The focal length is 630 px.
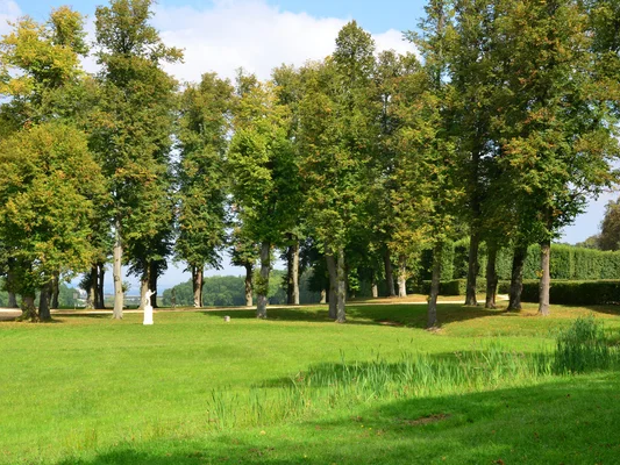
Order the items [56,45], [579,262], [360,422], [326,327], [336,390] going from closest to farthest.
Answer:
[360,422] → [336,390] → [326,327] → [56,45] → [579,262]

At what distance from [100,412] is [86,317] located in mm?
34019

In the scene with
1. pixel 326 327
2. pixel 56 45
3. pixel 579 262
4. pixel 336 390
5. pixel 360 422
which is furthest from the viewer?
pixel 579 262

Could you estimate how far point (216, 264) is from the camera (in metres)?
60.3

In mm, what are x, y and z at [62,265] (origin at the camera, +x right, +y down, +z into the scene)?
(-16041, 2145, 40311)

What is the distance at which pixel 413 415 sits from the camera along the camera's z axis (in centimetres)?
1272

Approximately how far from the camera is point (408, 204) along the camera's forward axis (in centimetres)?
3953

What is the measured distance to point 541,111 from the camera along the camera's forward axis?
3324 cm

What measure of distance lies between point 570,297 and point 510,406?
31893mm

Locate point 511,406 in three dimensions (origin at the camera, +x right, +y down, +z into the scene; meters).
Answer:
(3.98, 3.44, 12.45)

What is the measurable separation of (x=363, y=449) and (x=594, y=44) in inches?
1304

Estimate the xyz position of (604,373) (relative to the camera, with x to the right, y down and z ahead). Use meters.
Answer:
(6.99, 3.36, 14.97)

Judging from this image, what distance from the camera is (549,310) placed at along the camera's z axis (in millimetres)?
35756

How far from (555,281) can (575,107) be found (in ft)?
49.7

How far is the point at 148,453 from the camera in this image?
10.2m

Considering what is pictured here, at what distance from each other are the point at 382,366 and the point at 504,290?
43.2 meters

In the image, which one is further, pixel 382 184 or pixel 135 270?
pixel 135 270

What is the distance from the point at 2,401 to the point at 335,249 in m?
26.8

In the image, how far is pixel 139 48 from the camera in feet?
150

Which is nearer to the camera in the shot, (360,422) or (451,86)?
(360,422)

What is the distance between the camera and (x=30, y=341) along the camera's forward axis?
30701 mm

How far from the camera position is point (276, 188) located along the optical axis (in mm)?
44939

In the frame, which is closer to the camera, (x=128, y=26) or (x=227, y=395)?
(x=227, y=395)
